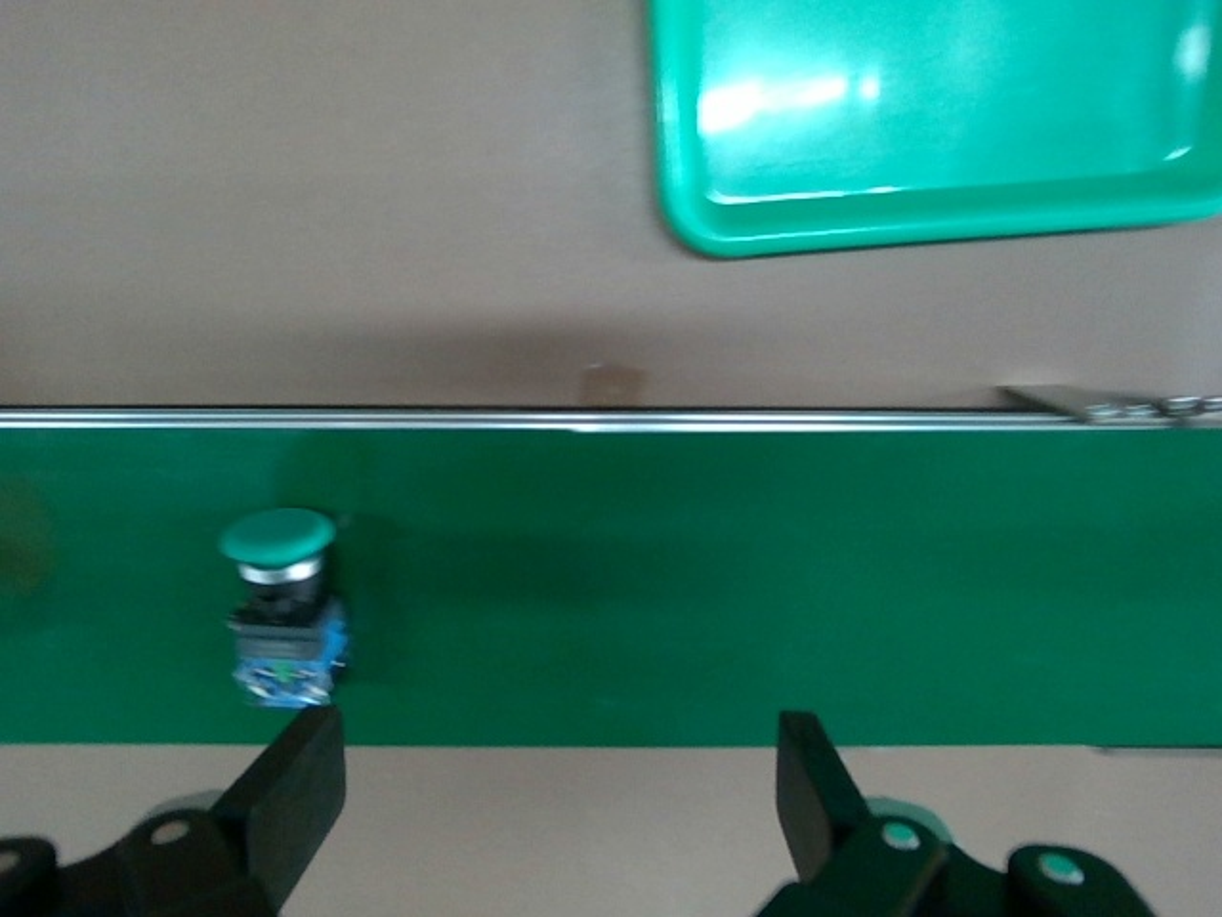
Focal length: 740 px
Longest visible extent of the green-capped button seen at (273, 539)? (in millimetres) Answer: roughly 42 mm
